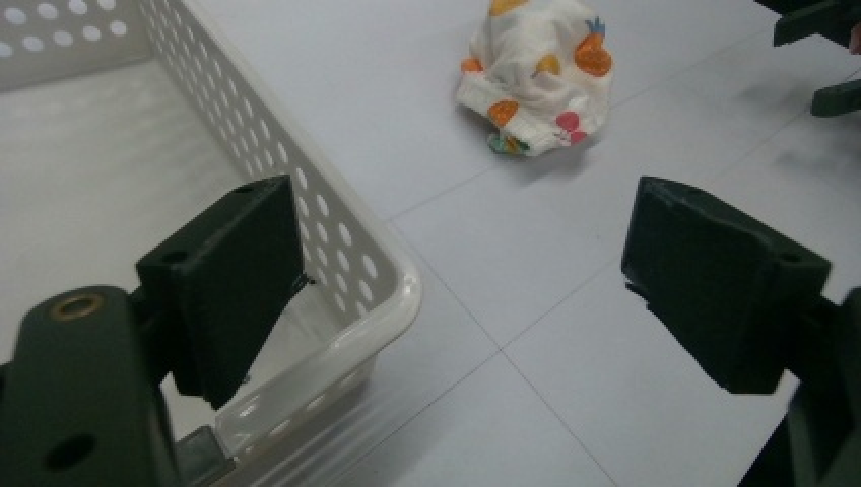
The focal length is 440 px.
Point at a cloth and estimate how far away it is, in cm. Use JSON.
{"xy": [537, 67], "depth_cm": 26.6}
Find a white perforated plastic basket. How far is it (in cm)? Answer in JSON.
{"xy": [130, 145], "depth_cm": 24.7}
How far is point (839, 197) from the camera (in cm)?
32.6
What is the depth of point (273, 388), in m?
0.105
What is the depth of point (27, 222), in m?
0.210
